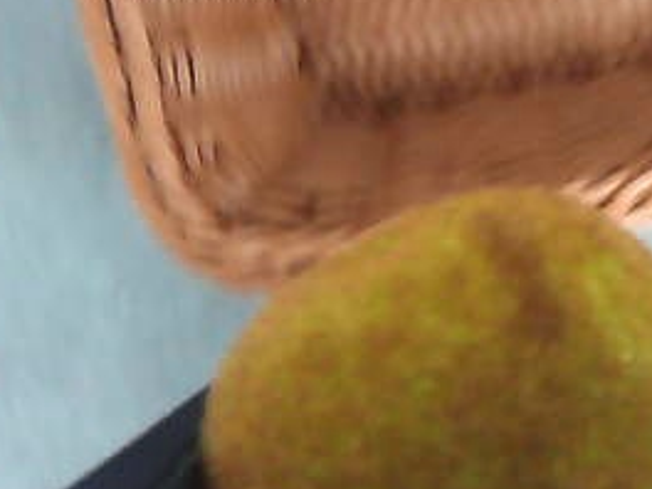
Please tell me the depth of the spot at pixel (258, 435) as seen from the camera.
around 10.5 cm
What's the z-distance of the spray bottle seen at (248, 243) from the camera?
I don't see the spray bottle anywhere in the frame.
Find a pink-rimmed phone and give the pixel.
No pink-rimmed phone in view, so I can't say.
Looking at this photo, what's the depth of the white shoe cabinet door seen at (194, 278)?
I can't see the white shoe cabinet door here.
